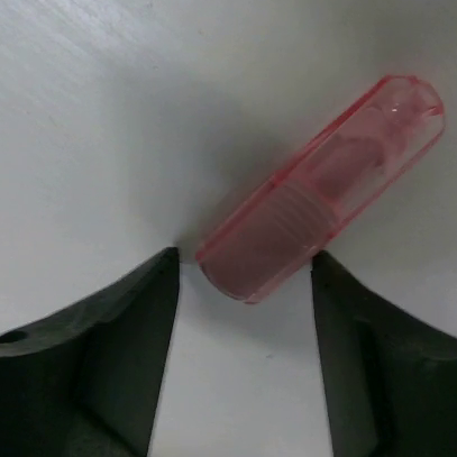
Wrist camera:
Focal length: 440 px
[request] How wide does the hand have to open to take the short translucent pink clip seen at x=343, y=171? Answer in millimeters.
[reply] Around 26 mm across.
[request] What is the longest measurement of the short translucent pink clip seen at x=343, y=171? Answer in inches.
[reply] 3.5 in.
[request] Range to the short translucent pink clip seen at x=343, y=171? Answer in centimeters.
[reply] Roughly 11.9 cm.
